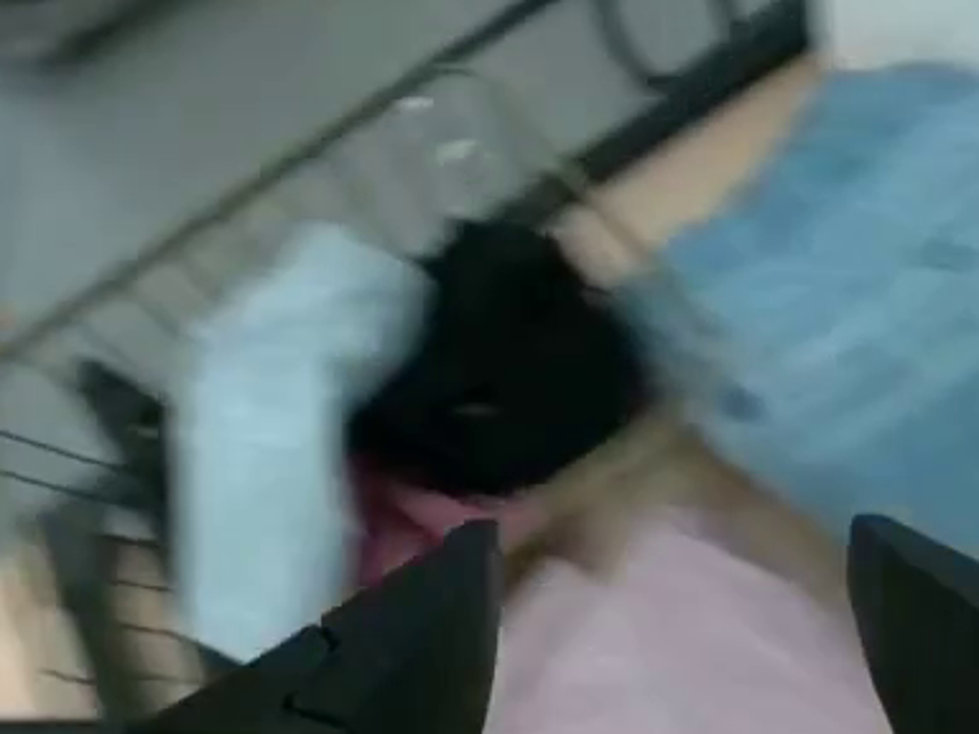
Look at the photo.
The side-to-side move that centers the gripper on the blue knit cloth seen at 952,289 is 122mm right.
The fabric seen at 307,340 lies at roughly 358mm from the camera.
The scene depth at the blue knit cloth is 305mm.
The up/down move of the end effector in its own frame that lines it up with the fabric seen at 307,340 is 42mm down.
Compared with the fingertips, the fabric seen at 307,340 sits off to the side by 135mm left.
